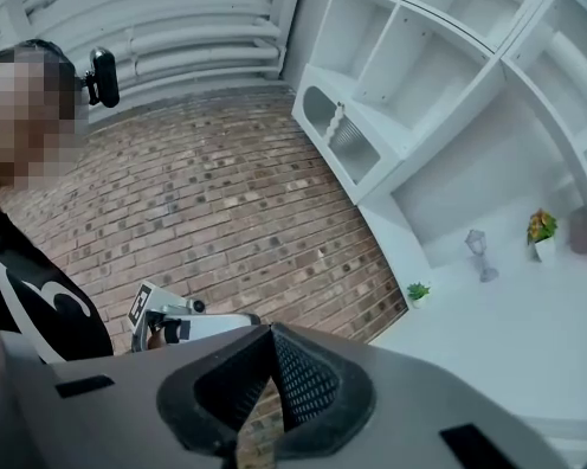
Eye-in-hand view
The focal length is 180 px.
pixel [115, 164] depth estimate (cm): 65
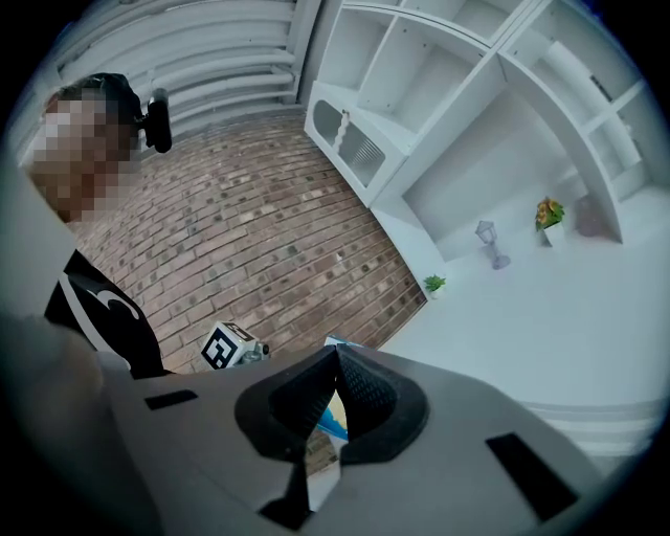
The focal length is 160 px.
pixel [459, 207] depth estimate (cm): 59
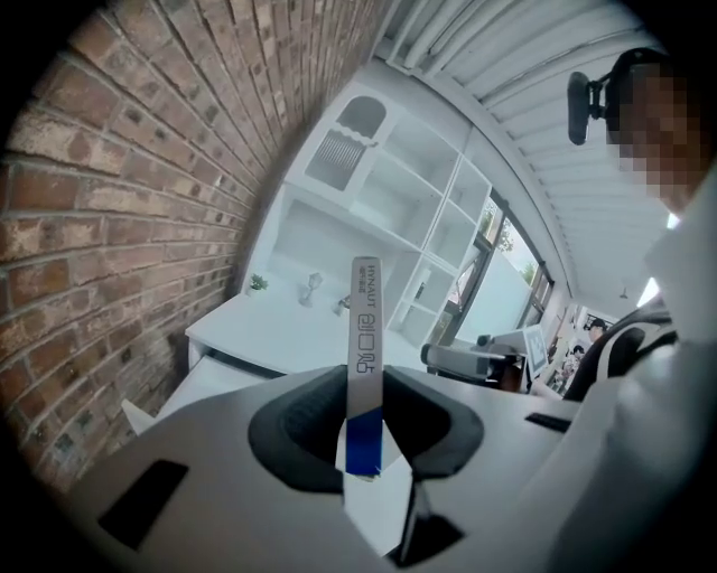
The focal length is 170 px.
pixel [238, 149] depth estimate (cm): 37
